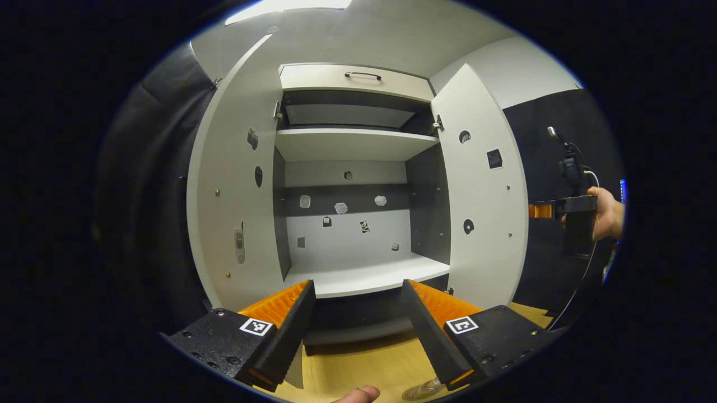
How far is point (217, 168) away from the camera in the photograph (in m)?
0.13

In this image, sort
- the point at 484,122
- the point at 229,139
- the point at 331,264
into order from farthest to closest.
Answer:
the point at 331,264, the point at 484,122, the point at 229,139

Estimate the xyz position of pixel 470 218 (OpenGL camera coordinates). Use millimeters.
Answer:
(275, -38, -376)

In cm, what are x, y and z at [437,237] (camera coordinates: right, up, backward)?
(25.5, -11.9, -52.3)

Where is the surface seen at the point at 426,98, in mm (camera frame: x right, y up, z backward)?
(217, 380, -445)

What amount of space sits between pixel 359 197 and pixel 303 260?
1.107 feet

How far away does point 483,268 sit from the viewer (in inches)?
12.46

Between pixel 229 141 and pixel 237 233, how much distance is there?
120mm

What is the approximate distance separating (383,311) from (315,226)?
422 millimetres

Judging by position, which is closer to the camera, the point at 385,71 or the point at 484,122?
the point at 484,122

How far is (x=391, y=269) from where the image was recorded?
523mm

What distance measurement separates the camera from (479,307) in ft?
0.97

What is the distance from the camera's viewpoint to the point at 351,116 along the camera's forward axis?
58.9cm

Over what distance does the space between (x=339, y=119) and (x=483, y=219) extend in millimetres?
602

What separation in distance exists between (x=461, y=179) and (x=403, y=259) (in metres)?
0.38

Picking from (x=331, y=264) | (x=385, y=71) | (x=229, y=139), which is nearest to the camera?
(x=229, y=139)

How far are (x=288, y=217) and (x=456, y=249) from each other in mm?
553

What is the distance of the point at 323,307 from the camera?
21.91 inches

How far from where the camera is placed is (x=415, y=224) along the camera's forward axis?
662mm

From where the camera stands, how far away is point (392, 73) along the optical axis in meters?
0.42

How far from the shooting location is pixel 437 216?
20.77 inches

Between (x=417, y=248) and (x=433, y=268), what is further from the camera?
(x=417, y=248)

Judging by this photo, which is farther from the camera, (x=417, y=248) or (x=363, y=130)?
(x=417, y=248)
